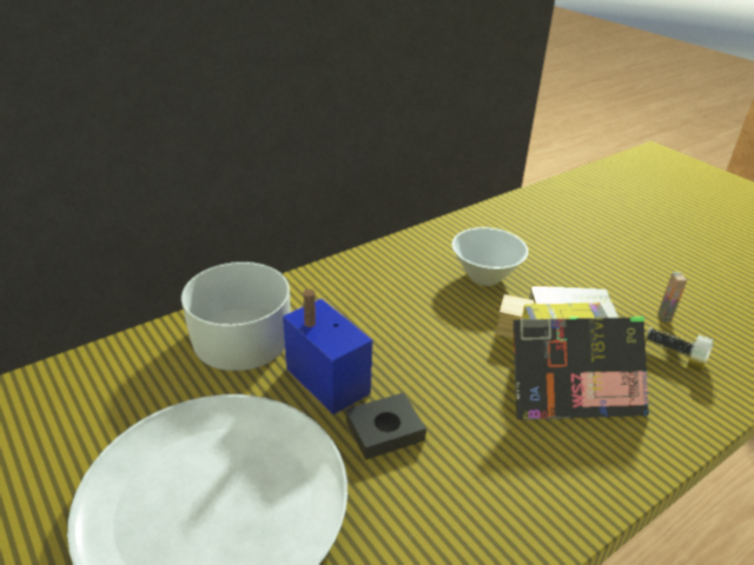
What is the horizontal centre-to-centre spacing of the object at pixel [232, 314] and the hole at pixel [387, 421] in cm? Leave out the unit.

22.0

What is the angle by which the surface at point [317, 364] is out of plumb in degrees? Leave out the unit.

0

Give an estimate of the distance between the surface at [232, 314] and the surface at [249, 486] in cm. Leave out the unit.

25.7

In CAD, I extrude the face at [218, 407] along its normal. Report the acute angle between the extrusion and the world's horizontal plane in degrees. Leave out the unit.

63

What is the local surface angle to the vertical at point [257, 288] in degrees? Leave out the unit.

2

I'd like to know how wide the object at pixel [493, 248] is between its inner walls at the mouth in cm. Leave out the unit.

9.4

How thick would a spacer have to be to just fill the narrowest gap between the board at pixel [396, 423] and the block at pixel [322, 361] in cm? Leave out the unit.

1.4

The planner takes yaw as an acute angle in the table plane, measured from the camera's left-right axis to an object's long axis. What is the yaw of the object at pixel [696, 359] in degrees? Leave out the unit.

32

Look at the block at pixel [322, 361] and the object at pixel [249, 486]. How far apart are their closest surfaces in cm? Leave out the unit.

3.1

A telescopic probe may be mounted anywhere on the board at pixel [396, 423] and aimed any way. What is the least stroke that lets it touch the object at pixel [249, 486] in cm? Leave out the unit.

2.6

